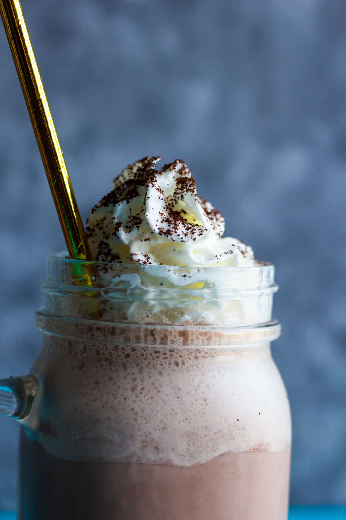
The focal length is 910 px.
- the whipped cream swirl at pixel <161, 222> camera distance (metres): 0.271
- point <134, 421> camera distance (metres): 0.250
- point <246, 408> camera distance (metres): 0.260
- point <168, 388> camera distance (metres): 0.253
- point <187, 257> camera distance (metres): 0.268
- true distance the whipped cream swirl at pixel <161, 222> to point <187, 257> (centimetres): 1.4
